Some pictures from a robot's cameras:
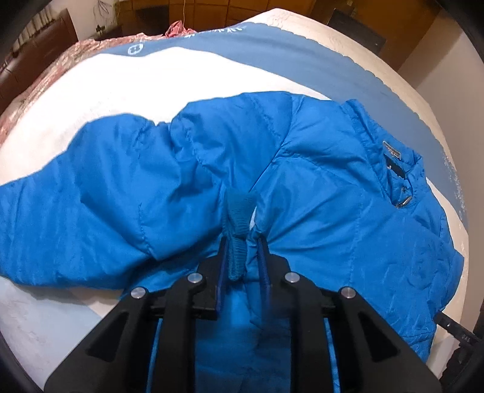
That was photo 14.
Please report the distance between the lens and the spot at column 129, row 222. Approximately 3.7 inches
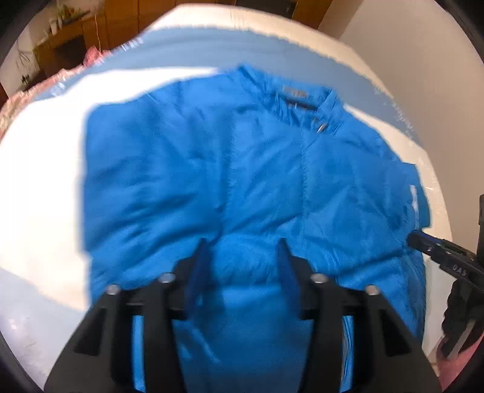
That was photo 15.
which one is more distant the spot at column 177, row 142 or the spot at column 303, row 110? The spot at column 303, row 110
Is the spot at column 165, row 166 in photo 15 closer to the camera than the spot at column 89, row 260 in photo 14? No
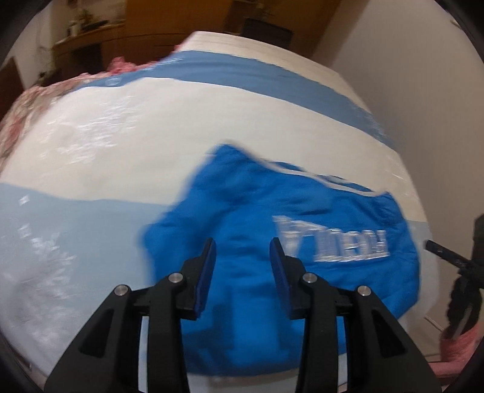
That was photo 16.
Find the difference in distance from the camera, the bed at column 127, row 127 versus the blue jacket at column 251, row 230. Approximately 2.8 inches
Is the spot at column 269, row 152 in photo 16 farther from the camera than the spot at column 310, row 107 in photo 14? Yes
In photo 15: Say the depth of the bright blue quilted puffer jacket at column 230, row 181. Approximately 6.1 inches
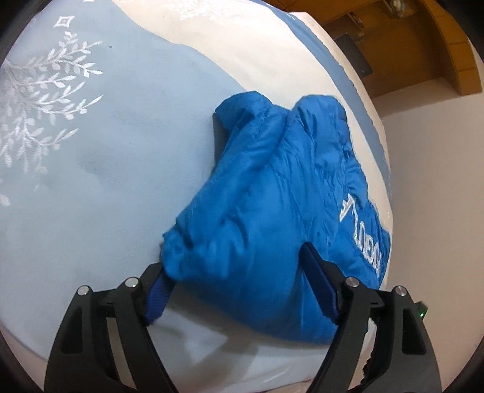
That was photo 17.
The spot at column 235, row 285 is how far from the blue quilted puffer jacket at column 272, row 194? Approximately 2.1 inches
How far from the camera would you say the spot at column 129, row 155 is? Approximately 4.4 inches
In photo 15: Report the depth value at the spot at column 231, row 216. Approximately 5.8 inches
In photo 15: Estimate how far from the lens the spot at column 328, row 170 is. Approximately 6.9 inches
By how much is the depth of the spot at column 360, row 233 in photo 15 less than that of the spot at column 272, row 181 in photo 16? 3.2 inches
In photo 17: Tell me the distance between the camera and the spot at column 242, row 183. Approximately 3.9 inches
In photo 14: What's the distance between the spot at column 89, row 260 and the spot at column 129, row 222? Approximately 1.6 inches
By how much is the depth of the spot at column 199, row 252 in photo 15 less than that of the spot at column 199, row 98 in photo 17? 1.9 inches
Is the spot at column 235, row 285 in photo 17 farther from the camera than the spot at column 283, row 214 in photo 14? No
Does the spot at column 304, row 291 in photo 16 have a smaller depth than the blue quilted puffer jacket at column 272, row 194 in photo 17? Yes
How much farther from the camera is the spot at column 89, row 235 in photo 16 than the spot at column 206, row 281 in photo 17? 3.9 inches
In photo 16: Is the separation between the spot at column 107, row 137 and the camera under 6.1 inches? No
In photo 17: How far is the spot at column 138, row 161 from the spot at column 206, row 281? Approximately 3.7 inches
